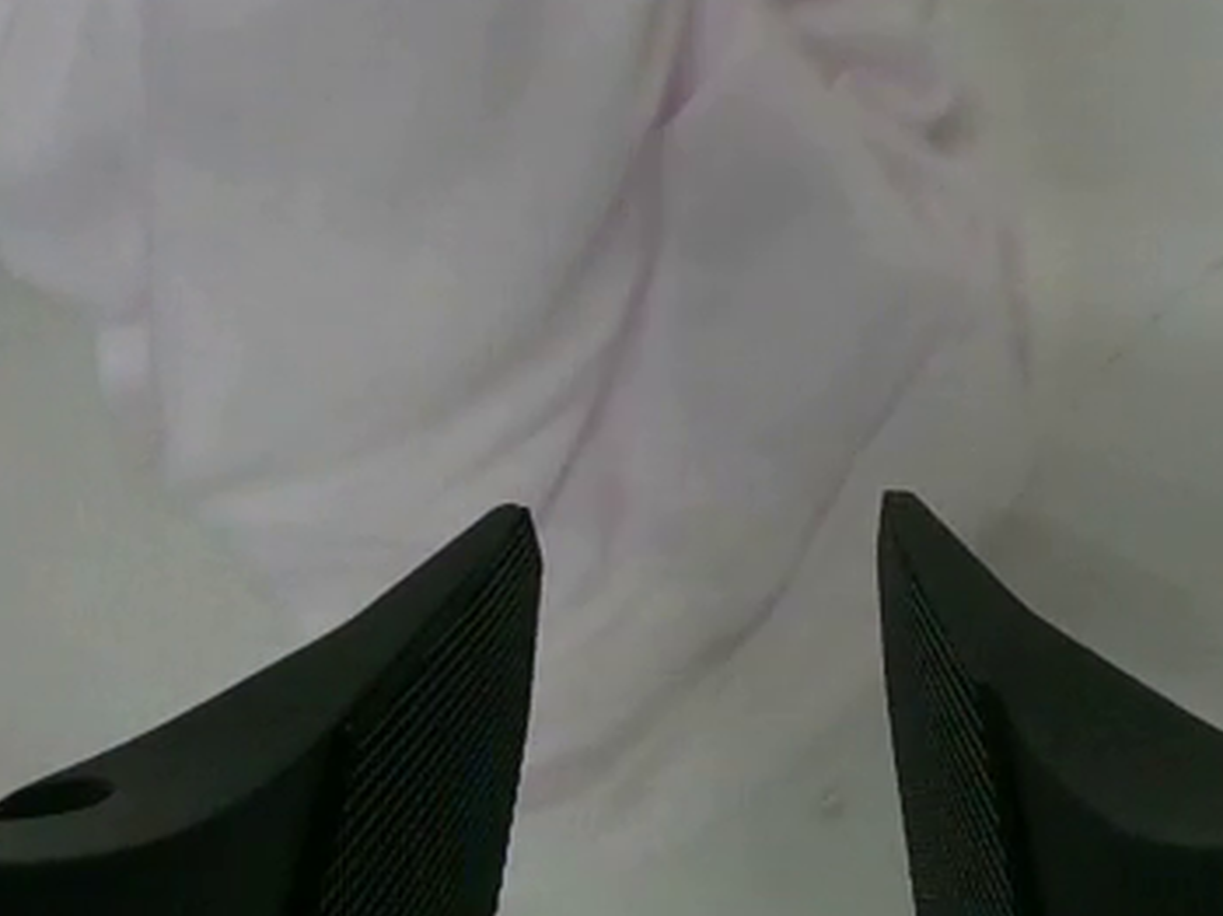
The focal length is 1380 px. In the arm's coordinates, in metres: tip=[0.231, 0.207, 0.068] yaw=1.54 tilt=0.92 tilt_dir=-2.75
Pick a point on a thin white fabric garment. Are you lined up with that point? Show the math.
Thin white fabric garment: pixel (616, 127)
Where the gripper would land if lowered vertically: (890, 466)
Gap right in the image ≈ -0.034 m
Gap up in the image ≈ 0.048 m
Image right, in the arm's axes = (cos(yaw), sin(yaw)) = (cos(1.54), sin(1.54)) = (0.031, 1.000)
Image up, in the arm's axes = (-sin(yaw), cos(yaw)) = (-1.000, 0.031)
Move = gap right · image right + gap up · image up = -0.034 · (0.031, 1.000) + 0.048 · (-1.000, 0.031) = (-0.049, -0.033) m
New position = tip + move = (0.231, 0.207) + (-0.049, -0.033) = (0.182, 0.174) m
Length of the move = √((-0.049)² + (-0.033)²) = 0.059 m
Lined up (within 0.02 m)? 0.059 ≥ 0.02, so no
